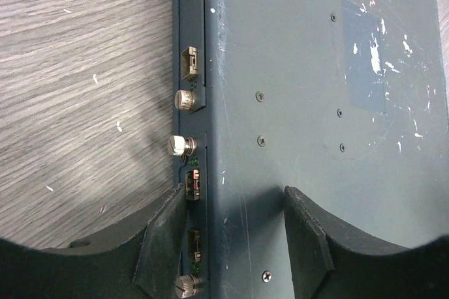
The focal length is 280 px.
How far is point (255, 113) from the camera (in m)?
0.146
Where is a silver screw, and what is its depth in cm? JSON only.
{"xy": [266, 275], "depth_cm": 14.2}
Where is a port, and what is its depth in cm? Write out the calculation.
Pixel: (189, 68)
Endpoints: (189, 47), (189, 81)
Size in the image = 81 − 47 = 34 px
Actual size ≈ 1.6 cm
Distance = focal length × actual size ÷ size in the image = 280 × 1.6 ÷ 34 = 13.2 cm
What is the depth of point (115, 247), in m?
0.067
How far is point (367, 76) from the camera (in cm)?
21.0
